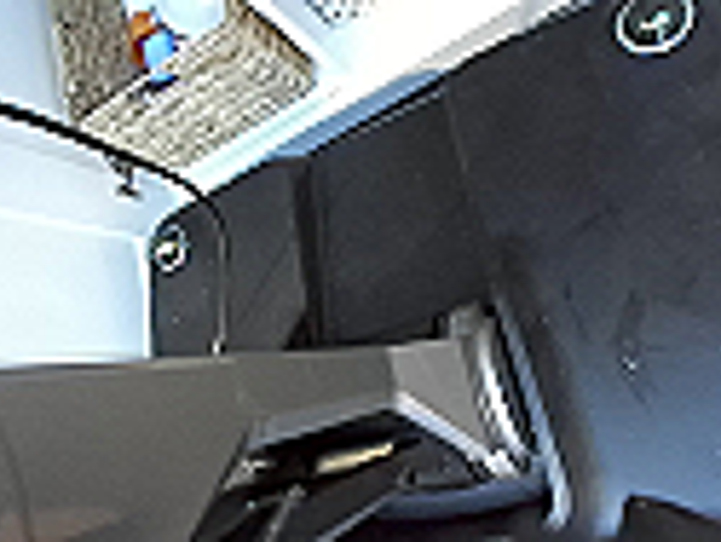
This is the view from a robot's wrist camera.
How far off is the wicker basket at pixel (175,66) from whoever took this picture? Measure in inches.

About 25.8 in

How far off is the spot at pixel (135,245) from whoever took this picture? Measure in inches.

About 31.3 in

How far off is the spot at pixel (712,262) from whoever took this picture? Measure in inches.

About 13.8 in

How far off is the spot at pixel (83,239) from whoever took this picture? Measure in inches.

About 28.5 in

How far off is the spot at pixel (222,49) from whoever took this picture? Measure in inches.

About 25.5 in

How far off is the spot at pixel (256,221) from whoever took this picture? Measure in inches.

About 22.6 in

